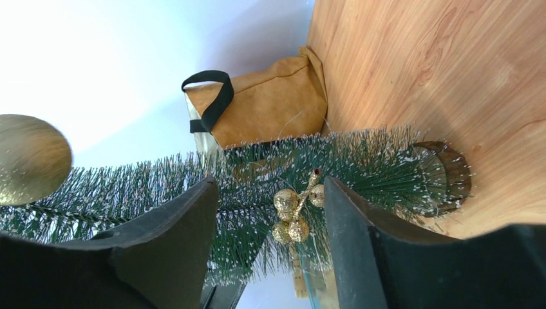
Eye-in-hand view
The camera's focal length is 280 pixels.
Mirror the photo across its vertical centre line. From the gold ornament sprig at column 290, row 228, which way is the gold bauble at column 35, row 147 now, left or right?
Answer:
right
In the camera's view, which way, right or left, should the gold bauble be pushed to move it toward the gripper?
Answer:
right
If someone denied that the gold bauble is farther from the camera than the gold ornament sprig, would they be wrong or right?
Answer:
right
